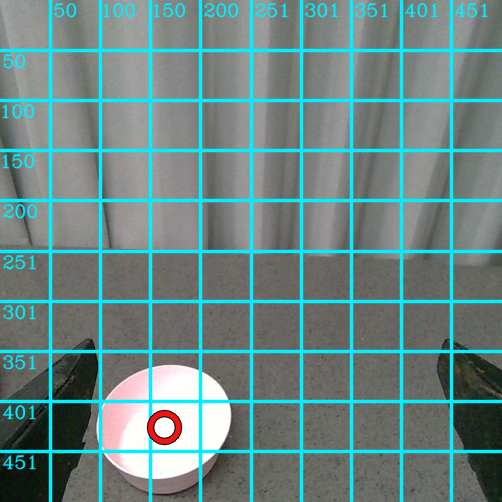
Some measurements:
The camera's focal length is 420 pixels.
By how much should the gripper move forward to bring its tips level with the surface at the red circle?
Around 0.200 m to go.
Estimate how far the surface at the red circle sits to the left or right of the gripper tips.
Roughly 0.070 m left.
